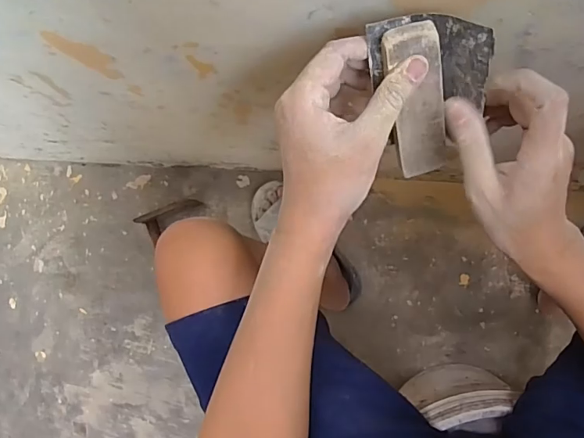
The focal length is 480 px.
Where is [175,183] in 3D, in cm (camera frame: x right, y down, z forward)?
(-24.5, -7.3, 98.7)

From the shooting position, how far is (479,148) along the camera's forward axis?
0.981 ft

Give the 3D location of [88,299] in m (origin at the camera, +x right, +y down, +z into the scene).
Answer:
(-0.469, 0.178, 1.015)

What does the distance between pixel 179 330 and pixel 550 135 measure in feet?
1.100

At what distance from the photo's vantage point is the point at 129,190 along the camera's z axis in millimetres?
1018

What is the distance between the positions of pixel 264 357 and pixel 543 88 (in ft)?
0.847

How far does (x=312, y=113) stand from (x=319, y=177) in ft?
0.137

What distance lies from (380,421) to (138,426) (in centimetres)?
73.8

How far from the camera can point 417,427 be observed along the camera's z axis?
1.465ft

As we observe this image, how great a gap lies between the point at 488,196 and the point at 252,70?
27.4 centimetres

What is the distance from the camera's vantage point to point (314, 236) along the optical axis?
0.318 metres

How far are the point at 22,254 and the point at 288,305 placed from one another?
100.9 centimetres

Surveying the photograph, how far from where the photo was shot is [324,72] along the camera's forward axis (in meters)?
0.305

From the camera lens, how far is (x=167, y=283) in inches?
16.13

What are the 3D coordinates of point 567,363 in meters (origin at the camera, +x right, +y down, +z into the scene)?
(0.279, 0.154, 0.424)

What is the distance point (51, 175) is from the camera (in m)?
1.070

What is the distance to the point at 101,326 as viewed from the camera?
1008mm

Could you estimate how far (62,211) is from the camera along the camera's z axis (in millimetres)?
1057
